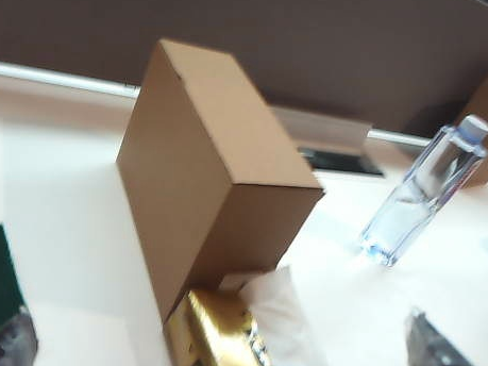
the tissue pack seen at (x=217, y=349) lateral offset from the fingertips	3.1 cm to the left.
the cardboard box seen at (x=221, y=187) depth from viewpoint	36.9 cm.
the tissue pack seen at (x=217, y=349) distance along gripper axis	18.0 cm.
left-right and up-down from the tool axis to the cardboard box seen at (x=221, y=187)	2.8 cm to the left, then 13.3 cm down.
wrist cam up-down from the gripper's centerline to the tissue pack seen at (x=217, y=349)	24.1 cm down.
